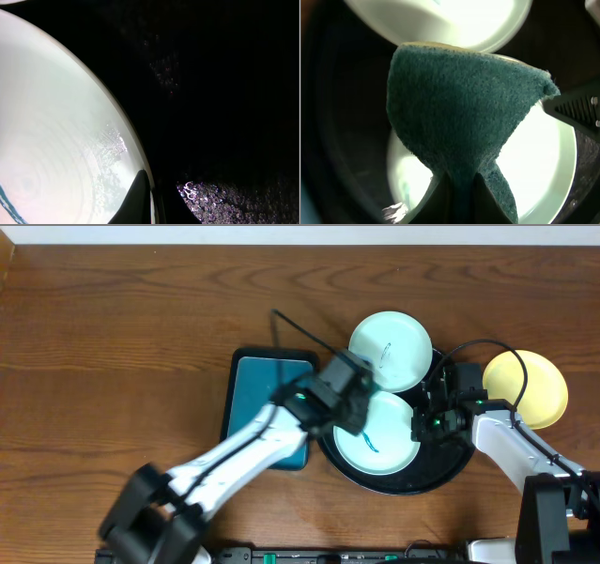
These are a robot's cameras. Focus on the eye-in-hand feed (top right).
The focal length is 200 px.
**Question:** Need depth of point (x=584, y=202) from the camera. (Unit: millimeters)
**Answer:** approximately 224mm

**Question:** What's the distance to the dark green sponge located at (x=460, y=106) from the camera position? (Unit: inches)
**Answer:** approximately 3.4in

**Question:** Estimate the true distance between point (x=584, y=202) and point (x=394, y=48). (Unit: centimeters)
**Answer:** approximately 26.6cm

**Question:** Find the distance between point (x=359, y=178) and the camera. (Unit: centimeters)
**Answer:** approximately 17.4cm

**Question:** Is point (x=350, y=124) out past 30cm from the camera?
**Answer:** nope

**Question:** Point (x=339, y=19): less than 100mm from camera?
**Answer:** nope

